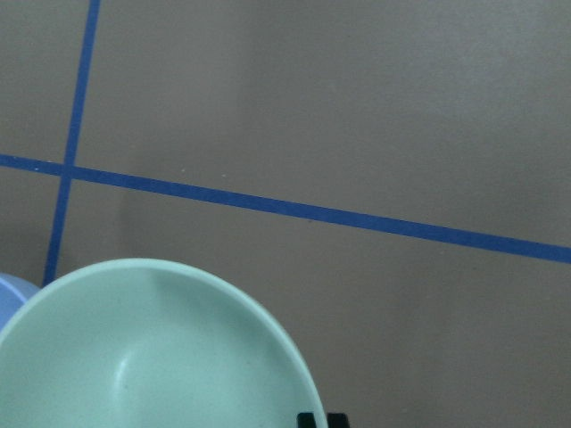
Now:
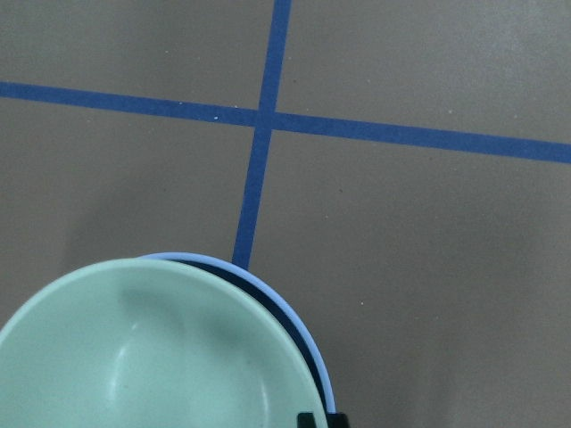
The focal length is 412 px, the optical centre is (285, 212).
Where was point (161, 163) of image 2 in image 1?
[1, 202]
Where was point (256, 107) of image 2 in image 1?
[61, 162]
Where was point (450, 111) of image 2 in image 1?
[184, 170]
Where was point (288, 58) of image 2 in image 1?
[84, 128]
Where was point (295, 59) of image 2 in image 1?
[89, 129]
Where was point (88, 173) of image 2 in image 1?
out of view
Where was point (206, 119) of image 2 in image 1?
[31, 171]
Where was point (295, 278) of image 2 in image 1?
hidden
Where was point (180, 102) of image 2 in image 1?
[15, 158]
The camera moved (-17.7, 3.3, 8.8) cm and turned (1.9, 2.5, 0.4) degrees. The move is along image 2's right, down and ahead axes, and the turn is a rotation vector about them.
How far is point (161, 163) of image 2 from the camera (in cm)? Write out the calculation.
Same point in image 1: (1, 202)
Lens distortion: small
Without the rotation = (1, 202) rotated by (-1.9, -2.5, -0.4) degrees = (-26, 218)
Disparity in x = -26 − 161 = -187 px
Pixels from centre = -26 − 285 = -311 px
Depth = (focal length × move right − pixels from centre × move ahead) ÷ disparity = (412 × (-17.7) − (-311) × 8.8) ÷ (-187) = (-7292.4 − (-2736.8)) ÷ (-187) = -4555.6 ÷ (-187) = 24.4 cm
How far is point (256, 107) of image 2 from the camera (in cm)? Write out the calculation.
Same point in image 1: (61, 162)
Lens distortion: small
Without the rotation = (61, 162) rotated by (-1.9, -2.5, -0.4) degrees = (38, 176)
Disparity in x = 38 − 256 = -218 px
Pixels from centre = 38 − 285 = -247 px
Depth = (focal length × move right − pixels from centre × move ahead) ÷ disparity = (412 × (-17.7) − (-247) × 8.8) ÷ (-218) = (-7292.4 − (-2173.6)) ÷ (-218) = -5118.8 ÷ (-218) = 23.5 cm
